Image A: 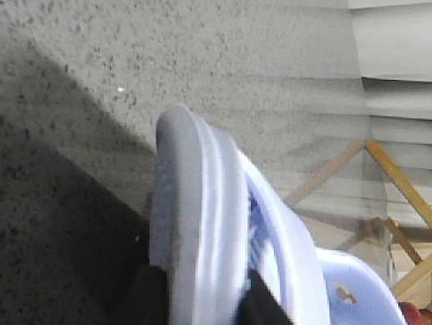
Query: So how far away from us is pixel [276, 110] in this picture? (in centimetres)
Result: 44.1 cm
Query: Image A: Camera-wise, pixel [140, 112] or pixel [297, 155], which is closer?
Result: pixel [140, 112]
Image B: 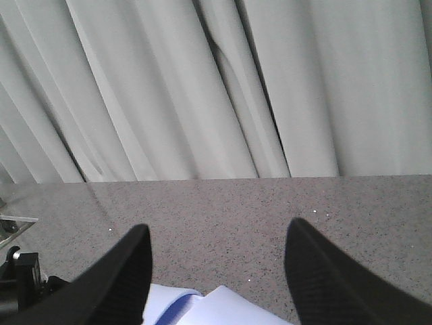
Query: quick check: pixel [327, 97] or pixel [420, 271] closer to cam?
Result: pixel [420, 271]
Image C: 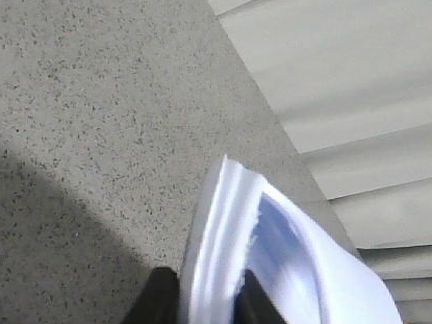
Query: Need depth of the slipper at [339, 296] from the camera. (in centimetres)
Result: 13.1 cm
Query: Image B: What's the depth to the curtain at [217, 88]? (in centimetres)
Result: 66.4 cm
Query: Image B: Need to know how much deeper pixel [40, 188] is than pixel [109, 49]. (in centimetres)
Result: 38.8 cm
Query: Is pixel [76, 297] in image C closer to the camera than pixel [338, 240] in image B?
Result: yes
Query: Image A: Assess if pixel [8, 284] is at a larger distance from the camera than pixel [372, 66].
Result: no
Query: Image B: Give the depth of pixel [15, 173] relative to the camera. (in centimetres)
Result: 119.9 cm
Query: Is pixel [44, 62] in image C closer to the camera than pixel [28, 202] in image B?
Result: yes
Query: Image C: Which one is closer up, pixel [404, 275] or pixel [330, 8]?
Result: pixel [330, 8]
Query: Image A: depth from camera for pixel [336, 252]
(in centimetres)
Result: 20.4 cm
